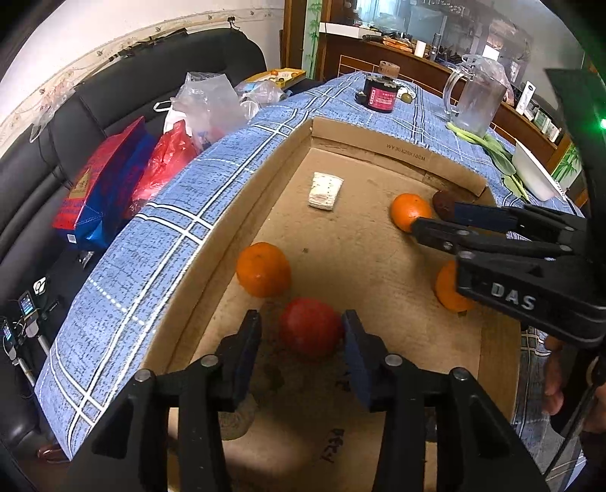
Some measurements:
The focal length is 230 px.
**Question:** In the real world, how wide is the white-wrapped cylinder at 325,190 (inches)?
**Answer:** About 0.8 inches across.

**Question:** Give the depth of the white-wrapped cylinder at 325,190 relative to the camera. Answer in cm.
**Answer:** I'd estimate 16.1 centimetres.

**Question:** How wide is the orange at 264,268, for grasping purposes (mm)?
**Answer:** About 32 millimetres, judging by the image.

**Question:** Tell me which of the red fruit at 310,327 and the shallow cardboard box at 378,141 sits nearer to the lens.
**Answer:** Closer: the red fruit

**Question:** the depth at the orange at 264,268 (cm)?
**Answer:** Close to 12.4 centimetres.

